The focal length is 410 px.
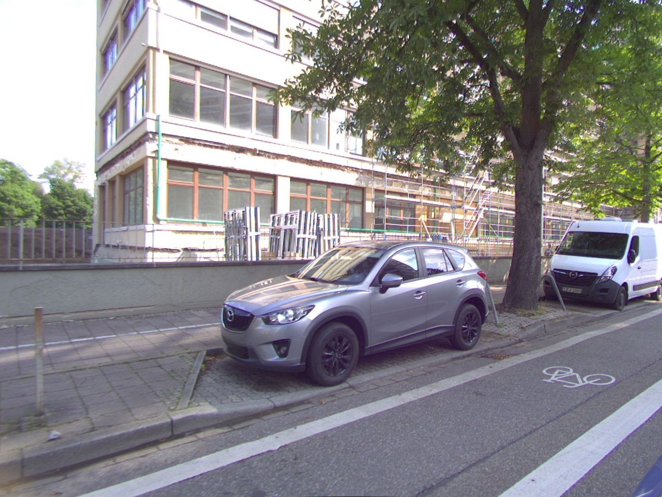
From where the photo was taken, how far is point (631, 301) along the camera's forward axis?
11.8m

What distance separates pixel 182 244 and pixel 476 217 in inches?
865

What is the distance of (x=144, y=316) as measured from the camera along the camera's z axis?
7983 mm

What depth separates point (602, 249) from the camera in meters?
10.9

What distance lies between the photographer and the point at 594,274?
1050cm

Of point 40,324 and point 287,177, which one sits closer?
point 40,324

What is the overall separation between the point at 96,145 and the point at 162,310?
21908 millimetres

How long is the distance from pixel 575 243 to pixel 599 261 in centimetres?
222

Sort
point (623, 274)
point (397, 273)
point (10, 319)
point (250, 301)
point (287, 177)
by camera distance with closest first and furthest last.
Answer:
point (250, 301) → point (397, 273) → point (10, 319) → point (623, 274) → point (287, 177)

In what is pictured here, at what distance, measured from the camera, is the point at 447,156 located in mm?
12711

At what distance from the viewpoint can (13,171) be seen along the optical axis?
6761 centimetres

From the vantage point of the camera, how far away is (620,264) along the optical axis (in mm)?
10500

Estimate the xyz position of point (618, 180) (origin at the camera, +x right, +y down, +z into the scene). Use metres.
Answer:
(11.62, -2.64, 16.00)

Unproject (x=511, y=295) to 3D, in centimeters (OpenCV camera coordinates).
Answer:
(400, 100, 895)

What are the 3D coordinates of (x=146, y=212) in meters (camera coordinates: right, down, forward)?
(-7.25, -1.38, 16.59)

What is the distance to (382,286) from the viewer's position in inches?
199

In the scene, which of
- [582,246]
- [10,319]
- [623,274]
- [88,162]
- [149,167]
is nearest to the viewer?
[10,319]

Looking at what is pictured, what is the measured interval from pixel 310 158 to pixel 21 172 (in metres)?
73.0

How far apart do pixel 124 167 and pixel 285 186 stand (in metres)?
7.34

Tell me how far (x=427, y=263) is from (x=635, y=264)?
8.04 meters

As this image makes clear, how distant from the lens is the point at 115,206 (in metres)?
21.2

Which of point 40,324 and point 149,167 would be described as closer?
point 40,324
